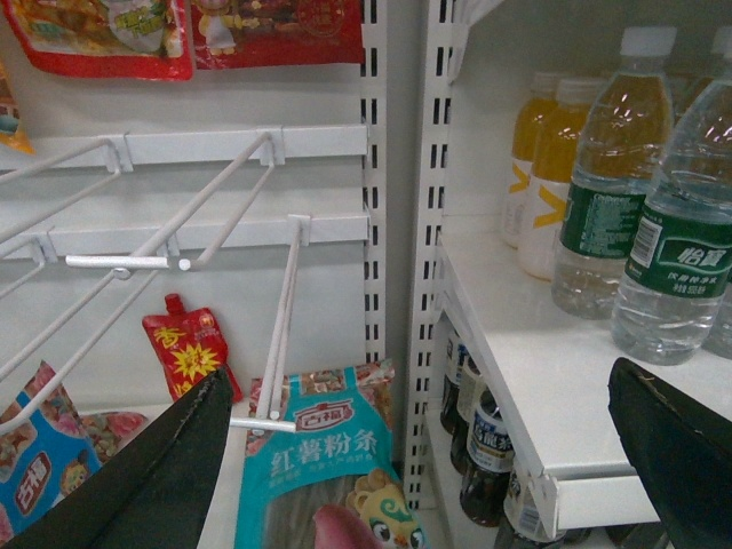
Is it the surface at (34, 477) or the surface at (174, 391) that's closer to the camera? Reply in plain English.
Answer: The surface at (34, 477) is closer to the camera.
Would you say the surface at (578, 331) or the surface at (300, 215) is farther from the camera? Reply in plain English.
Answer: That's the surface at (300, 215).
Check whether the distance from the camera to the surface at (283, 336) is below 60 cm. (yes/no)
Answer: Yes
How much farther from the camera is the surface at (462, 357) than the surface at (713, 356)? Reply in plain English.
Answer: by 22.2 cm
Can you measure the surface at (174, 391) to the surface at (578, 331)? Reply in plain English.
Answer: Best guess: 49.7 cm.
Tell me the distance between the surface at (283, 336) and the surface at (300, 215). Reply in plain English.
Answer: Roughly 23.4 cm in a straight line.
How much is the distance from the surface at (34, 477) to the surface at (713, 356)? Reply in plain English.
Answer: Just about 52.4 cm.
